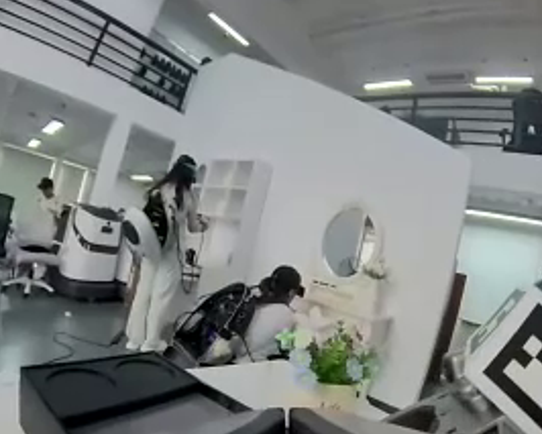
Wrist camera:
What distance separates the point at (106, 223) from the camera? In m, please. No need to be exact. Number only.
3.1
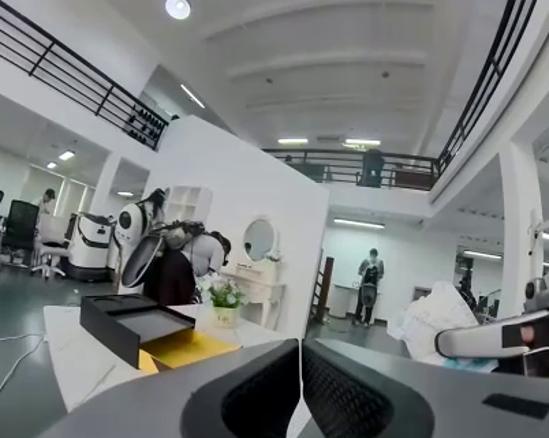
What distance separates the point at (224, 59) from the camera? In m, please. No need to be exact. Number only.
5.0
